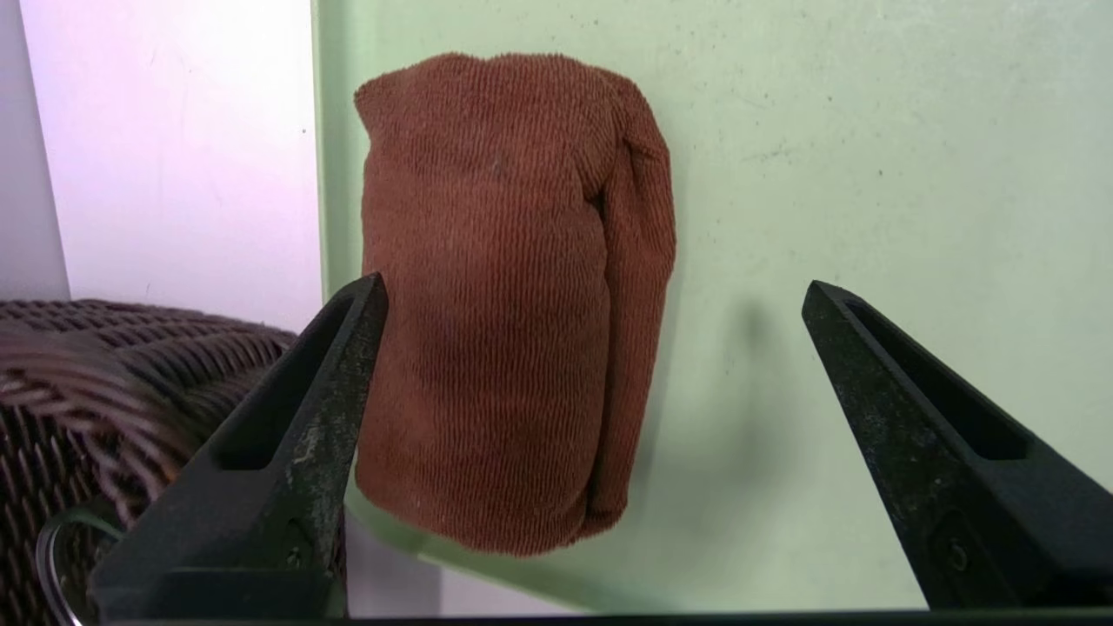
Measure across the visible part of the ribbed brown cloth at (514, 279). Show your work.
Physical size ≈ 12.4 cm
Edges: (514, 55), (516, 554)
Apparent size = √((516 - 514)² + (554 - 55)²) = 499 px
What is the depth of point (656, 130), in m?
0.135
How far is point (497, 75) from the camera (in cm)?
12.2
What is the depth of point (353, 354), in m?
0.100
